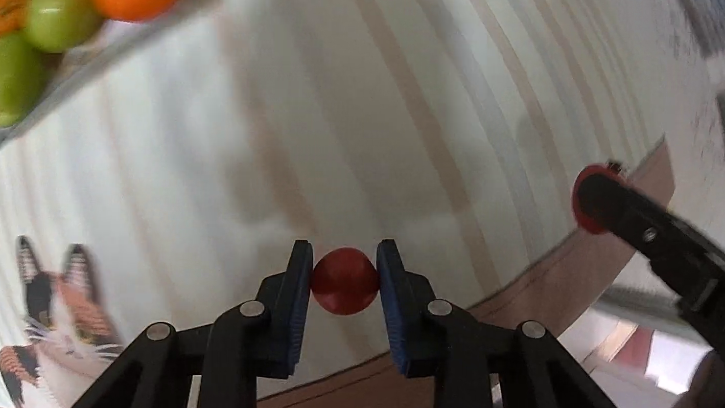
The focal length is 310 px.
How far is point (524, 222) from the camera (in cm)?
17.1
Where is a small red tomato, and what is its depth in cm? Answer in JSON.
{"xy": [345, 289], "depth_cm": 11.0}
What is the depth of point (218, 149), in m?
0.157
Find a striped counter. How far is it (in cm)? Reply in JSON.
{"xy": [340, 64], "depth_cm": 16.7}
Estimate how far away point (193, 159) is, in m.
0.155
